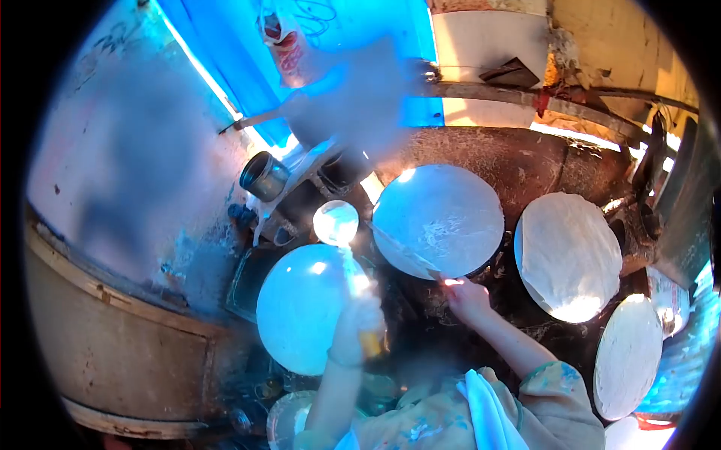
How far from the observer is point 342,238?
0.488 meters

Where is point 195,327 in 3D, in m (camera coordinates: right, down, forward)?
(-0.915, 0.444, 0.834)

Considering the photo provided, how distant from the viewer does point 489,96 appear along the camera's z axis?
1.656 ft

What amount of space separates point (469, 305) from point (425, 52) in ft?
2.202

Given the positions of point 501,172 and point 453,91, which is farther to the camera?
point 501,172

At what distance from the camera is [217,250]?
88.5 centimetres

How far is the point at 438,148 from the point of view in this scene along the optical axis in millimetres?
807

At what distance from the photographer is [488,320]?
383mm

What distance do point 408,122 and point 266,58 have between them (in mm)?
562

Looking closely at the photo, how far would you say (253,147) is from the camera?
99.9 cm

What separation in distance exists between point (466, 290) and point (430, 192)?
1.067 ft

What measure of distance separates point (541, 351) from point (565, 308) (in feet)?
0.675

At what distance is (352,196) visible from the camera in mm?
868

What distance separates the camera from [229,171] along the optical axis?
890 millimetres

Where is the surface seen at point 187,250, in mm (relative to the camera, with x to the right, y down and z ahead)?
(-785, 45, 722)

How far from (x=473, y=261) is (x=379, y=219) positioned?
0.913 feet

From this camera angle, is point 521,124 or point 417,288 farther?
point 417,288

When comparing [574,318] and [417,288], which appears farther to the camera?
[417,288]

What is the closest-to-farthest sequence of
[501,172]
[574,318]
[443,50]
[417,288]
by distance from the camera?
1. [574,318]
2. [443,50]
3. [501,172]
4. [417,288]

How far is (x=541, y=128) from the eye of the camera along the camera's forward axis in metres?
0.556

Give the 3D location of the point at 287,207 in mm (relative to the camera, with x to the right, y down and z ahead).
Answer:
(-297, -106, 724)

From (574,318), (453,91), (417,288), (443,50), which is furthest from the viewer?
(417,288)

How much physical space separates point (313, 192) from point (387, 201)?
0.840 feet
